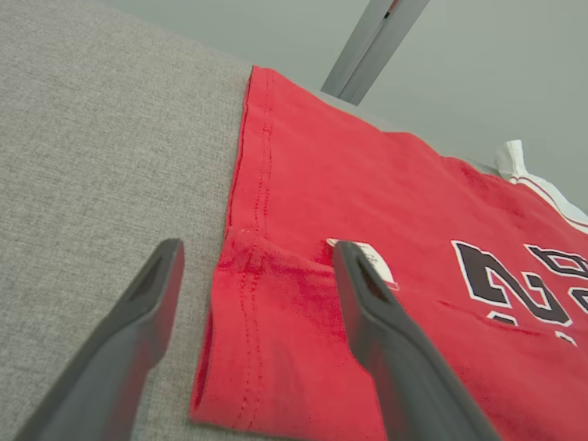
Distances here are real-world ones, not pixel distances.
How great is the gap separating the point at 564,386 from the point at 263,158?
0.189m

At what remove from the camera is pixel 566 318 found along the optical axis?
0.247 meters

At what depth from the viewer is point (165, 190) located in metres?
0.174

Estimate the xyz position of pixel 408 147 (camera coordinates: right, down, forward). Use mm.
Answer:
(88, -57, 308)

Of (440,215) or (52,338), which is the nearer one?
(52,338)

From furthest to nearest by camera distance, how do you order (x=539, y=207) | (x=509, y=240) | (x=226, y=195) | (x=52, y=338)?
(x=539, y=207) → (x=509, y=240) → (x=226, y=195) → (x=52, y=338)

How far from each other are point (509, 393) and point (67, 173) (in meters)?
0.212

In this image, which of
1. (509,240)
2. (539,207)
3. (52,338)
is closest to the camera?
(52,338)

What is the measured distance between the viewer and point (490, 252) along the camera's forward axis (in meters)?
0.260

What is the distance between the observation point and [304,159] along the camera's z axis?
0.236 metres

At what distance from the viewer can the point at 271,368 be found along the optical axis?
129mm

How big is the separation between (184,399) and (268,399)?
28 mm

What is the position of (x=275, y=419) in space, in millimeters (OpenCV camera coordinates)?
(-6, 66, 123)

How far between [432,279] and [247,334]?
0.399 feet

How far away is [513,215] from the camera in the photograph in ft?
1.033

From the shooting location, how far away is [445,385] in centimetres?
6.8

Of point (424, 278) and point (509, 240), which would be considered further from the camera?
point (509, 240)

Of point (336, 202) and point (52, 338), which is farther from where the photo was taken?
point (336, 202)

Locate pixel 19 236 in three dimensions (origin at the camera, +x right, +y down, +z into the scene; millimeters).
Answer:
(-101, 6, 128)

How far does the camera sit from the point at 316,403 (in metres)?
0.131

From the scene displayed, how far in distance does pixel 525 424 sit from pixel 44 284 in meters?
0.199

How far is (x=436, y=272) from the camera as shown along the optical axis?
0.219m

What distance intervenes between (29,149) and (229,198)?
0.305 ft
